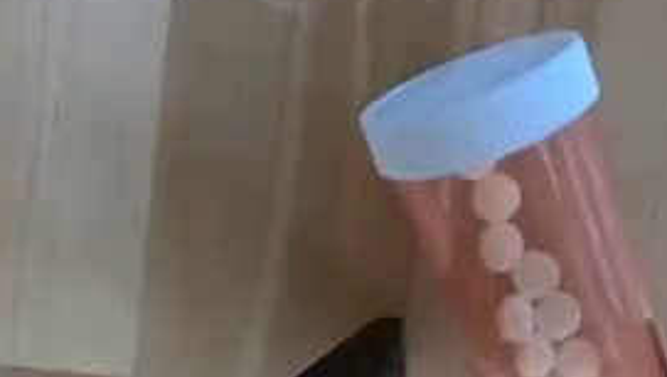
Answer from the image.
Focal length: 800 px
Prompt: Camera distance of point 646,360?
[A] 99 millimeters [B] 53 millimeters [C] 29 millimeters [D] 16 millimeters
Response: [A] 99 millimeters

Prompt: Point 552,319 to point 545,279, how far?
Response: 5 millimeters

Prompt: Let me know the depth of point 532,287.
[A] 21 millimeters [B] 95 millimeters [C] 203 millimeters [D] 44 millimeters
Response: [B] 95 millimeters

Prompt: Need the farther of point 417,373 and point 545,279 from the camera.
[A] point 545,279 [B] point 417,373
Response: [B] point 417,373

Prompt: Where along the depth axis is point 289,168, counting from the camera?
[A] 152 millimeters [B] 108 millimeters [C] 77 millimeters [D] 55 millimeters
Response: [B] 108 millimeters

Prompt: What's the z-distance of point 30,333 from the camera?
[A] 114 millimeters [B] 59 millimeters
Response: [A] 114 millimeters

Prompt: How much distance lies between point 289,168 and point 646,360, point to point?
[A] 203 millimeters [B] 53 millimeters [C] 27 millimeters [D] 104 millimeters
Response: [B] 53 millimeters

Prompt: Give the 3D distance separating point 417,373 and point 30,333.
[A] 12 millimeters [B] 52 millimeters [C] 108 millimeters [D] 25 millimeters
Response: [B] 52 millimeters

